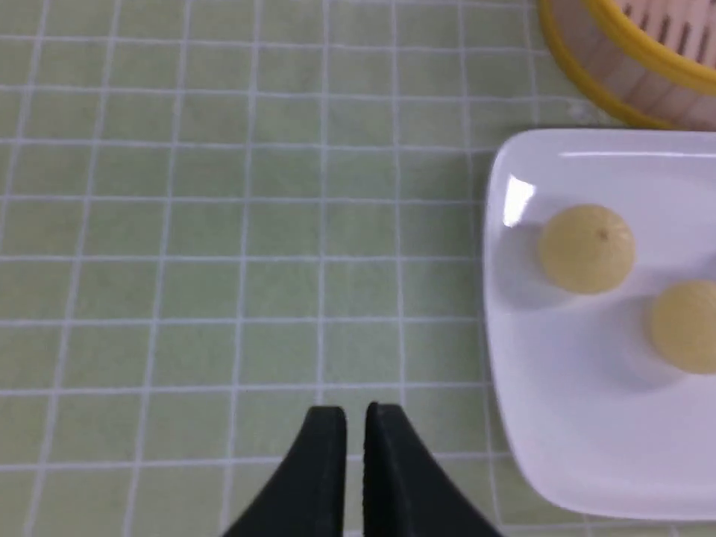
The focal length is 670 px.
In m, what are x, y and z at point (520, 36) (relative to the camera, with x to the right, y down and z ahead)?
(0.115, -0.163, 0.484)

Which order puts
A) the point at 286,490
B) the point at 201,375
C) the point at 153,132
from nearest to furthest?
the point at 286,490 → the point at 201,375 → the point at 153,132

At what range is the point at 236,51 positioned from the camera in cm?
45.9

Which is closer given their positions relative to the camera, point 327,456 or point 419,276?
point 327,456

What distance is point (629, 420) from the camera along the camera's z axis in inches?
15.46

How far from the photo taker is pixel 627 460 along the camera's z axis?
1.261 ft

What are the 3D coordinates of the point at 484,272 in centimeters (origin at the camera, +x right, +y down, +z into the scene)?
(7.3, 0.2, 39.4)

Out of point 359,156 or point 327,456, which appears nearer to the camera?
point 327,456

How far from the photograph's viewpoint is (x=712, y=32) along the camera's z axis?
46.4 cm

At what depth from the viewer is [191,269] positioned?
1.314ft

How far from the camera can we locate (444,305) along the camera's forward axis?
1.343 feet

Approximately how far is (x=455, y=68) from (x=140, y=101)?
21.4cm

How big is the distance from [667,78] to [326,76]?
0.702 feet

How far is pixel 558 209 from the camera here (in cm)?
43.5

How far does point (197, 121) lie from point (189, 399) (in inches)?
7.17

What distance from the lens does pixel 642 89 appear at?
1.453 ft

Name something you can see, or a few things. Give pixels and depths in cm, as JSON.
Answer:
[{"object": "yellow buns", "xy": [585, 249], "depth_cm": 39.0}, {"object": "plate", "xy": [593, 462], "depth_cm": 38.1}]

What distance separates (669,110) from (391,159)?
0.598 feet
